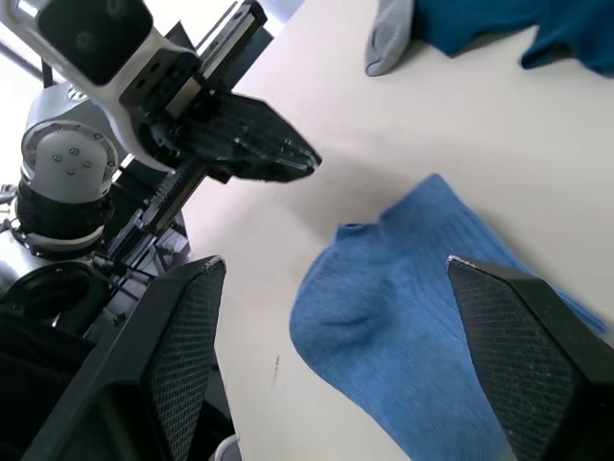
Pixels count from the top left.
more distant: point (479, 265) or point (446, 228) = Point (446, 228)
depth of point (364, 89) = 33.7 centimeters
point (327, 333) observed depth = 18.8 centimeters
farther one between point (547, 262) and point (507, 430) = Point (547, 262)
